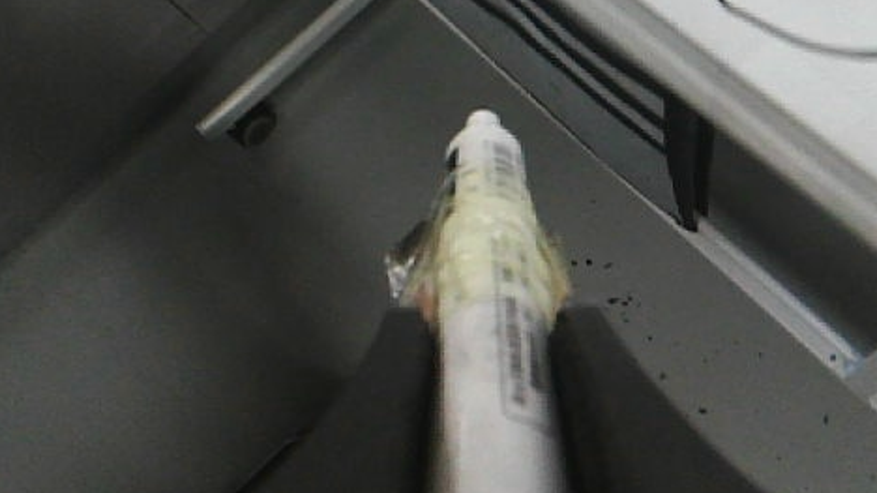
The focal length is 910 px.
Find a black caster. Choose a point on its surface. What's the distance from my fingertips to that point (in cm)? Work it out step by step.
Where the fingertips would meet: at (503, 372), depth ~ 11.7 cm
Black caster: at (255, 124), depth ~ 124.7 cm
Forward = object depth - fingertip depth = 124.7 - 11.7 = 113.0 cm
Right of the fingertips ~ -33.0 cm
Down from the fingertips ~ -3.0 cm
Total distance = sqrt(forward**2 + right**2 + down**2) = sqrt(113.0**2 + (-33.0)**2 + (-3.0)**2) = 117.8 cm
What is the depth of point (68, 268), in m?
1.256
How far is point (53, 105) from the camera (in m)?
1.138
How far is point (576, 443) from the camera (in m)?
0.090
